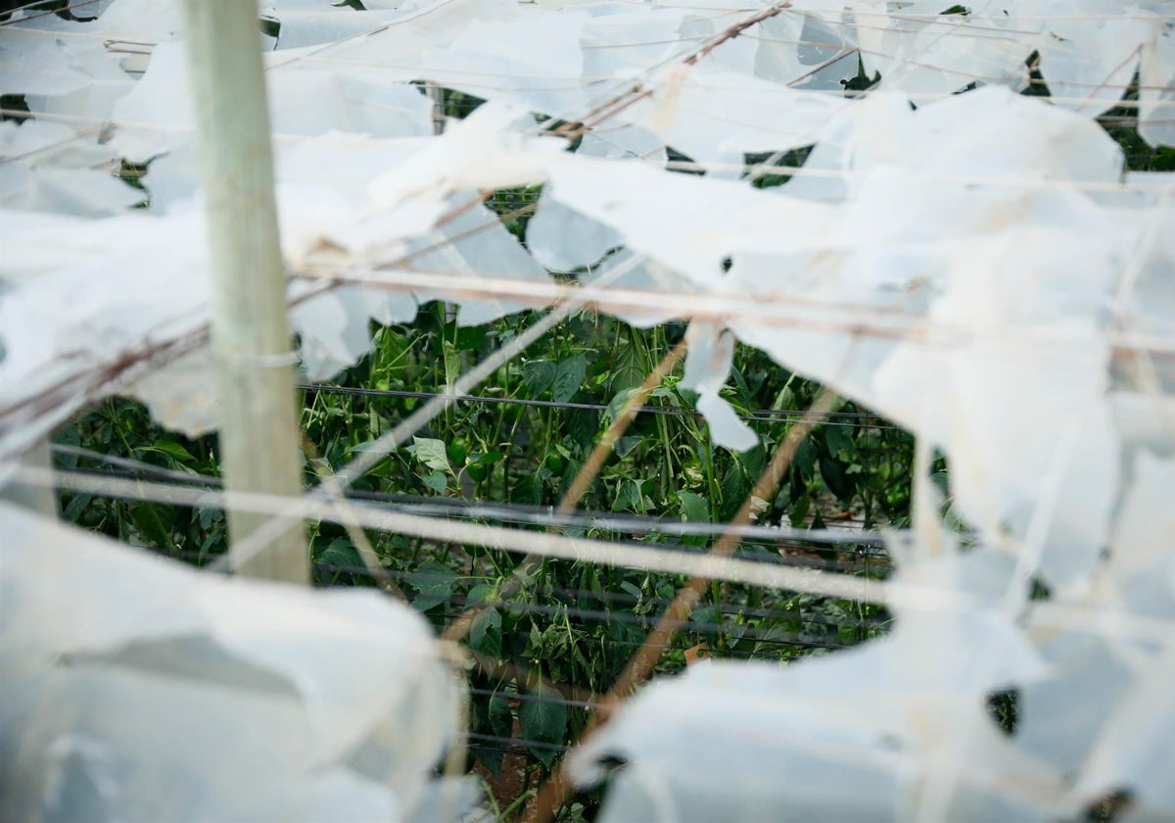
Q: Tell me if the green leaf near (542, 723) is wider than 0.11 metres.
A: No
